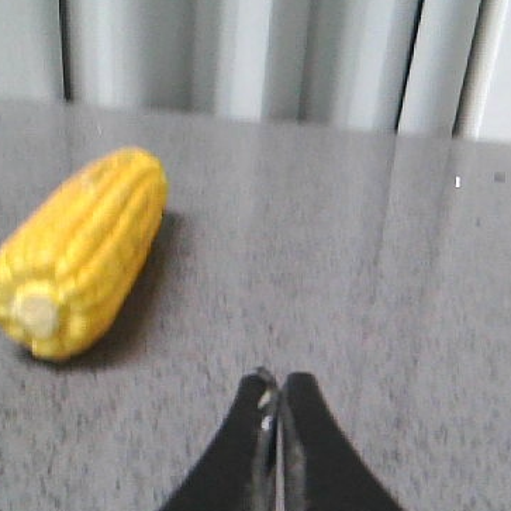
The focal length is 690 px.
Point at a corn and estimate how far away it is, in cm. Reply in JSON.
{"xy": [62, 278], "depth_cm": 25.0}
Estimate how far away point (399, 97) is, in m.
0.64
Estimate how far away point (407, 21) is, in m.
0.61
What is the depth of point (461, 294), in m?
0.36
